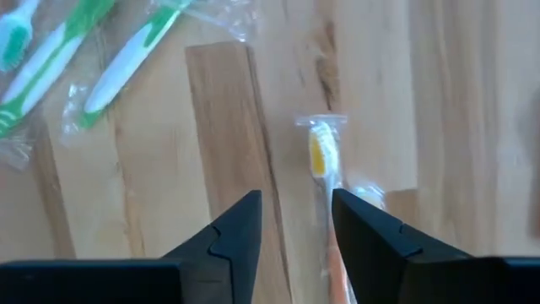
Q1. In the gripper's frame, what is the left/right and up/down move toward the green-handled toothbrush at (x=42, y=70)? No need to be exact.
A1. 6 in to the left, 2 in up

Q2. Camera-to-green-handled toothbrush at (x=42, y=70) range? No need to be exact.
A2. 6 in

